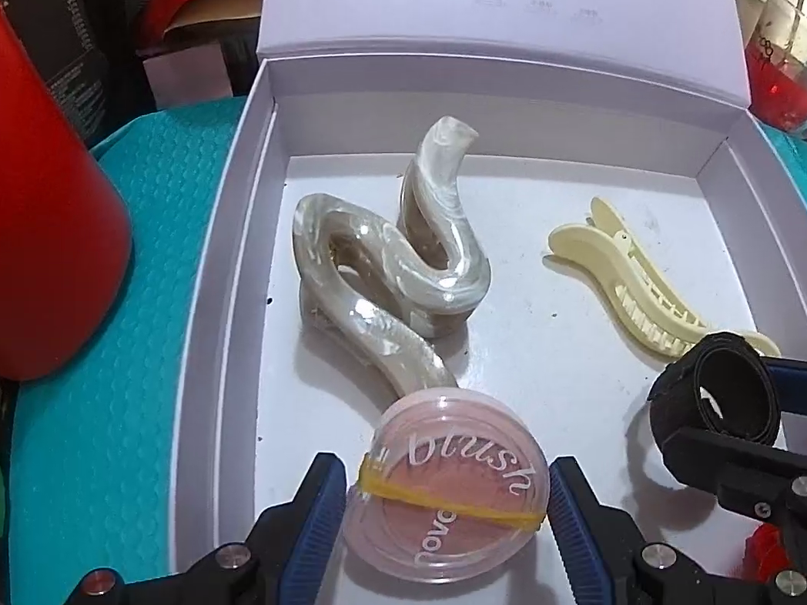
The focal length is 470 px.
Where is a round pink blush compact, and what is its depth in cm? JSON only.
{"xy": [450, 505], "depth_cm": 11.2}
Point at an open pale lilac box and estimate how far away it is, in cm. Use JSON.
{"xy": [228, 251], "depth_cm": 13.0}
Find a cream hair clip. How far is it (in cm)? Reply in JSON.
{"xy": [636, 290], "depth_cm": 17.0}
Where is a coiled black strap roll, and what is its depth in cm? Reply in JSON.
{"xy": [724, 395], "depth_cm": 13.9}
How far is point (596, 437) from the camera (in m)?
0.160
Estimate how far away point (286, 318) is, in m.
0.166
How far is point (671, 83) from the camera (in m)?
0.170
